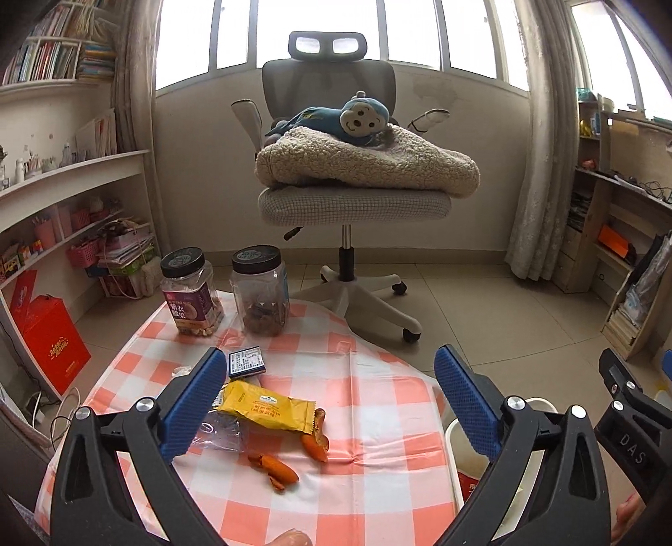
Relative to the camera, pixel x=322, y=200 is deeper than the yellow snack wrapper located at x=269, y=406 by 7.7 inches.
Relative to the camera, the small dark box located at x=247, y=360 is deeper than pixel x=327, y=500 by 6.3 inches.
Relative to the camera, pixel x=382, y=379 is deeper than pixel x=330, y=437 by 3.5 inches.
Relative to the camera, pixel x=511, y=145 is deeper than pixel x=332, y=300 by 5.5 inches.
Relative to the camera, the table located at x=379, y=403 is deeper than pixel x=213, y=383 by 10.0 inches.
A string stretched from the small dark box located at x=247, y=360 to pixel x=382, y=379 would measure 8.6 inches.
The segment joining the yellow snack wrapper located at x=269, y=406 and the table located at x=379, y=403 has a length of 6.3 inches.
